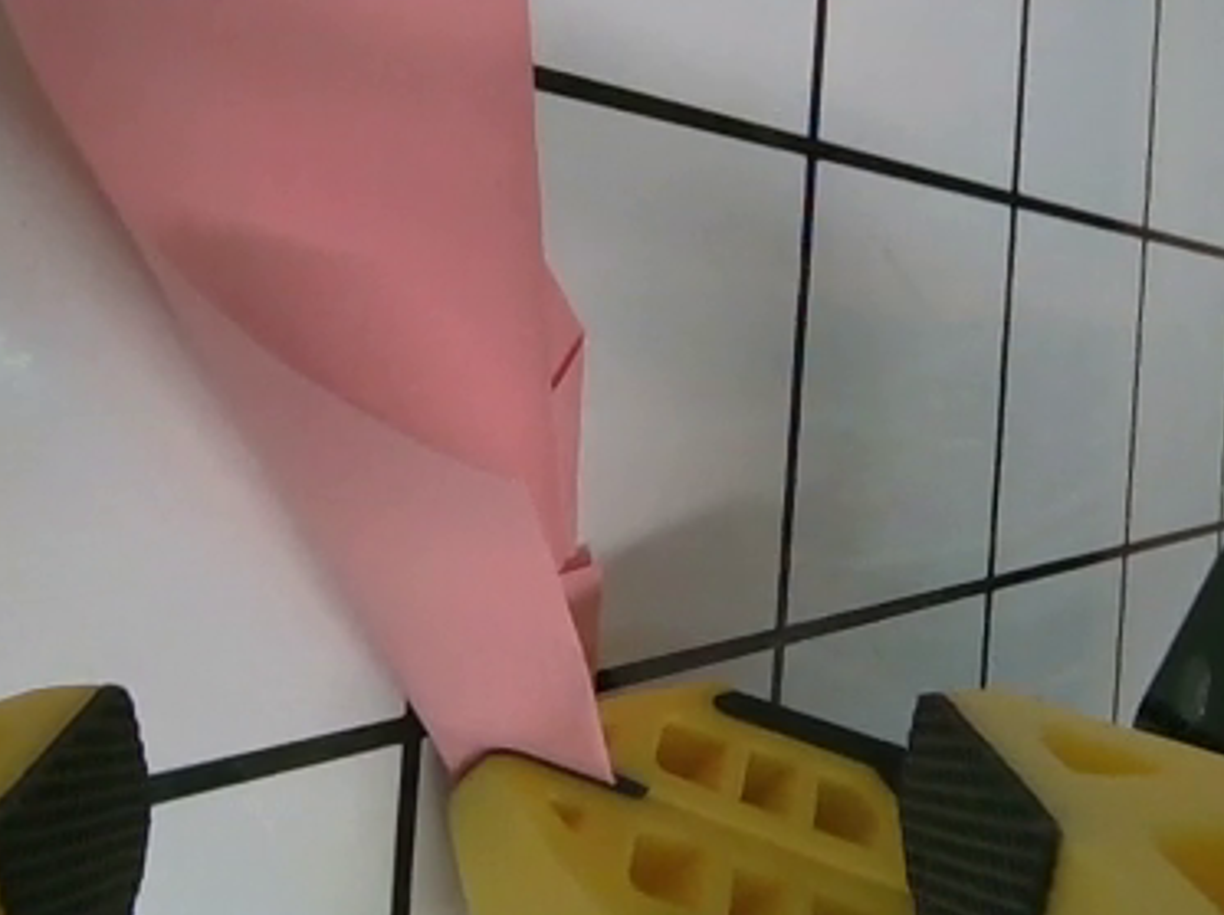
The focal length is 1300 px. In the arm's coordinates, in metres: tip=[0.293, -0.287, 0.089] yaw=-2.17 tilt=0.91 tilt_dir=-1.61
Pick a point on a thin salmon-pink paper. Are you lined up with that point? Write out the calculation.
Thin salmon-pink paper: at (296, 103)
Spot straight below the gripper: (7, 564)
Gap right in the image ≈ 0.038 m
Gap up in the image ≈ 0.055 m
Image right, in the arm's axes = (cos(yaw), sin(yaw)) = (cos(-2.17), sin(-2.17)) = (-0.564, -0.826)
Image up, in the arm's axes = (-sin(yaw), cos(yaw)) = (0.826, -0.564)
Move = gap right · image right + gap up · image up = 0.038 · (-0.564, -0.826) + 0.055 · (0.826, -0.564) = (0.024, -0.062) m
New position = tip + move = (0.293, -0.287) + (0.024, -0.062) = (0.317, -0.349) m
Distance to move = √(0.024² + (-0.062)²) = 0.066 m
Lined up (within 0.02 m)? 0.066 ≥ 0.02, so no
